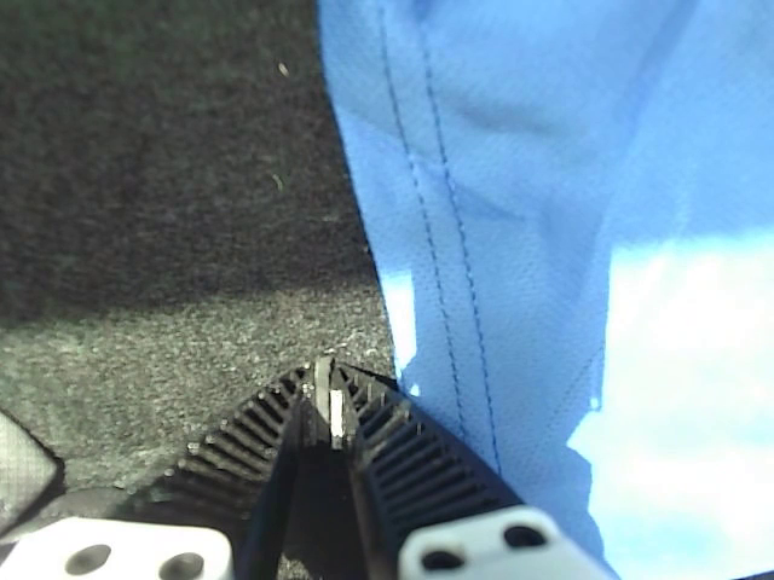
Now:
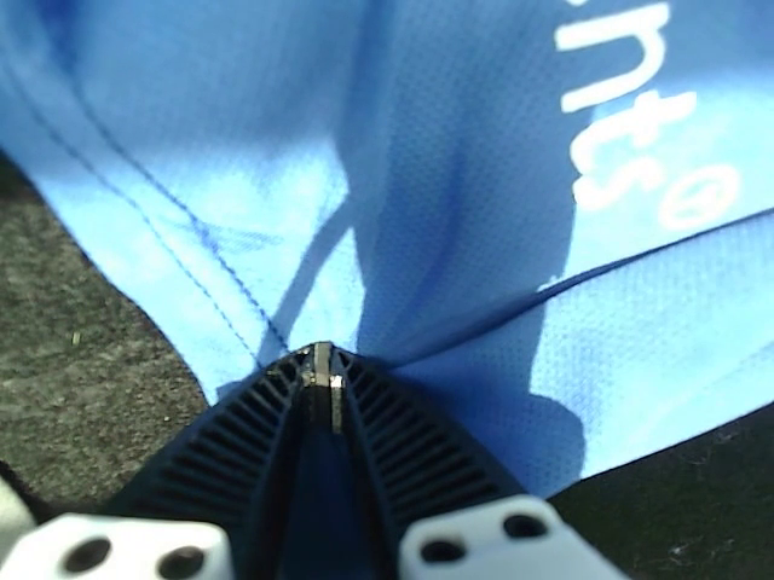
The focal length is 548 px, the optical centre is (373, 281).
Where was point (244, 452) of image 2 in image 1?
on the gripper
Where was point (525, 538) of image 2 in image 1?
on the gripper
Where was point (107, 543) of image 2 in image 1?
on the gripper
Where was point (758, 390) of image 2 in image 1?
out of view
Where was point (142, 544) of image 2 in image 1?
on the gripper
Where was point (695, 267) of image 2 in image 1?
out of view
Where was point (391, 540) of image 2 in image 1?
on the gripper
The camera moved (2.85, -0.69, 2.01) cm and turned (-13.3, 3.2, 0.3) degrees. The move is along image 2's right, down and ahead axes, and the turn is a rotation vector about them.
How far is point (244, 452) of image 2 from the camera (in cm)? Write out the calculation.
Match in image 1: it moves with the camera, so can't triangulate
Depth ≈ 9.3 cm
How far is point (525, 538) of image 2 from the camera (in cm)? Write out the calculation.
Match in image 1: it moves with the camera, so can't triangulate
Depth ≈ 7.8 cm
